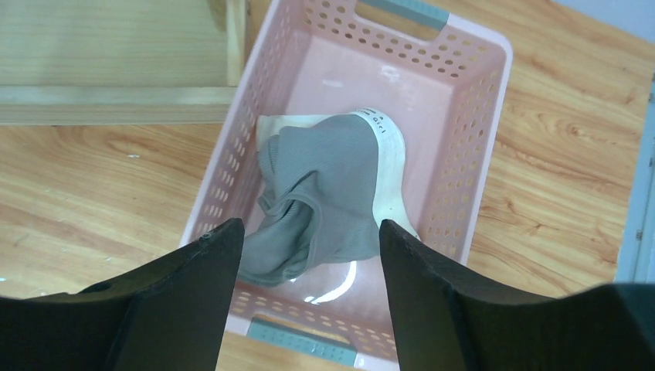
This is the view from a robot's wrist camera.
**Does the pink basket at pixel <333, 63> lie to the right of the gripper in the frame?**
Yes.

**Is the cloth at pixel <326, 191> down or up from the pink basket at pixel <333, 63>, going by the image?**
Down.

